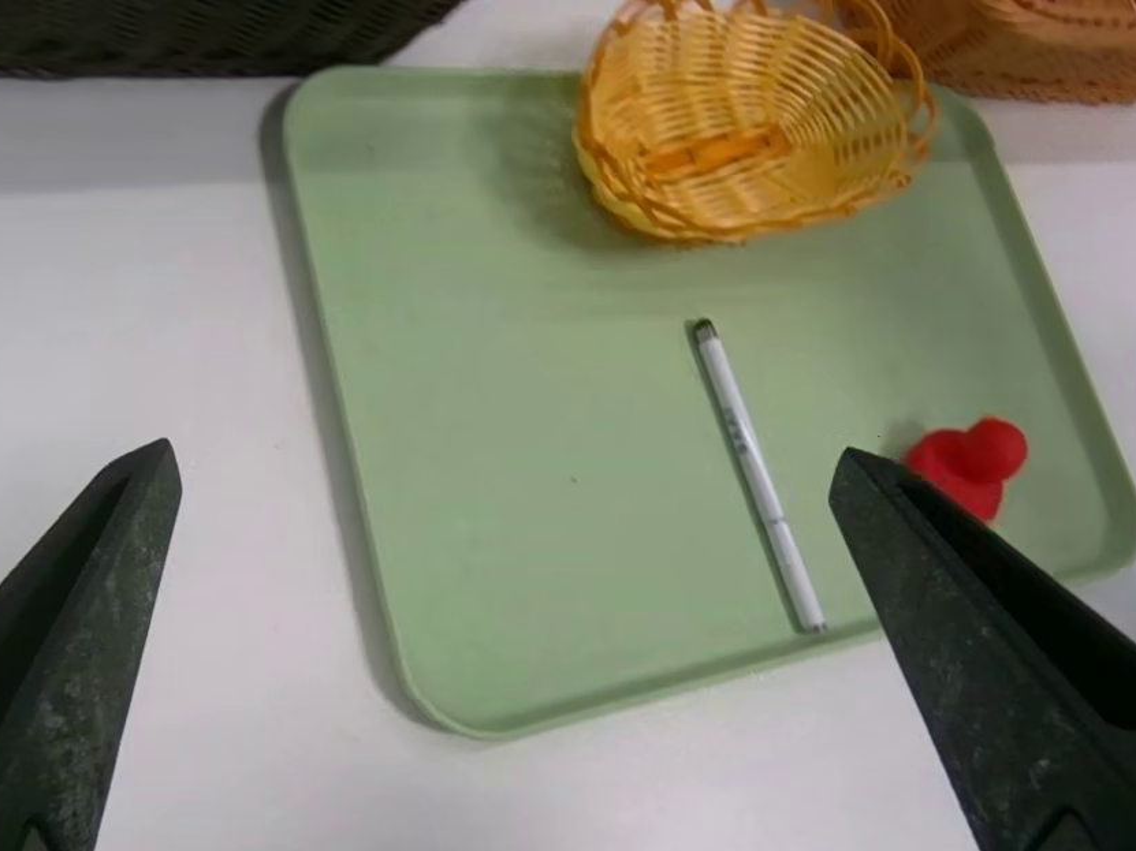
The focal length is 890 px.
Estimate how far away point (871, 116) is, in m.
0.402
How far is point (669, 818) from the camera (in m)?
0.319
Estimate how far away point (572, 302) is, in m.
0.369
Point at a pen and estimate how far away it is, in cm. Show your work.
Position in the image: (755, 471)
Edge pixels: (699, 320), (815, 631)
Span in the image = √((815 − 699)² + (631 − 320)²) = 332 px
Real span ≈ 13.8 cm
Depth = focal length × real span ÷ span in the image = 890 × 13.8 ÷ 332 = 37.0 cm
